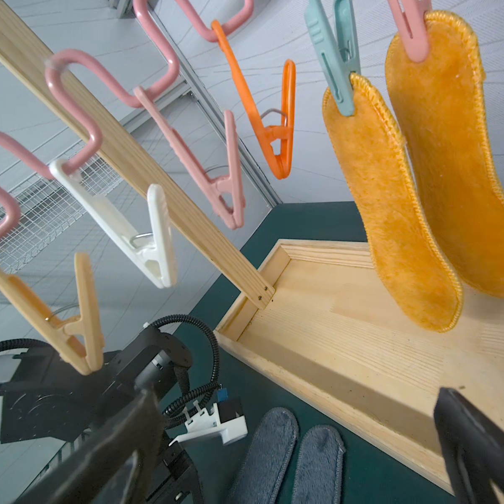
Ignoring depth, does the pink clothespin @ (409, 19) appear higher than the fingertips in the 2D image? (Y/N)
Y
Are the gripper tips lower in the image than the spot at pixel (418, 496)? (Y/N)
N
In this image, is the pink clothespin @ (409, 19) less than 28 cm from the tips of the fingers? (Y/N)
Y
